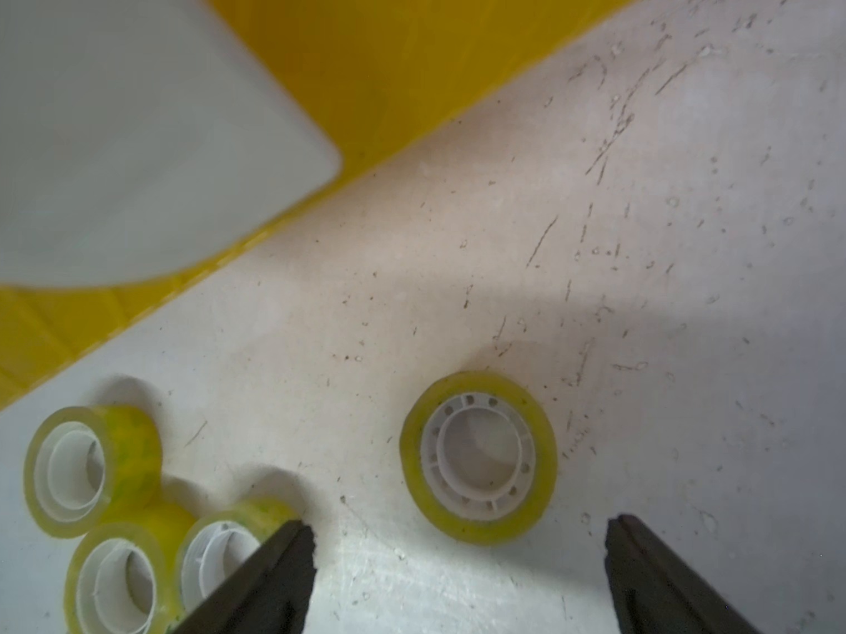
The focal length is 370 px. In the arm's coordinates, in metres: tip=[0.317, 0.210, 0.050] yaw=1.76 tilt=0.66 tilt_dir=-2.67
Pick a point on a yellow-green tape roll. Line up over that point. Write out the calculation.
Yellow-green tape roll: at (479, 456)
Spot straight below the gripper: (471, 513)
Offset right in the image ~ 0.000 m
Offset up in the image ~ 0.013 m
Image right, in the arm's axes = (cos(yaw), sin(yaw)) = (cos(1.76), sin(1.76)) = (-0.188, 0.982)
Image up, in the arm's axes = (-sin(yaw), cos(yaw)) = (-0.982, -0.188)
Move = offset right * image right + offset up * image up = 0.000 * (-0.188, 0.982) + 0.013 * (-0.982, -0.188) = (-0.013, -0.002) m
Goal = tip + move = (0.317, 0.210) + (-0.013, -0.002) = (0.304, 0.208) m
Length of the move = sqrt((-0.013)**2 + (-0.002)**2) = 0.013 m
Lined up before the move (within 0.02 m)? 0.013 < 0.02, so yes
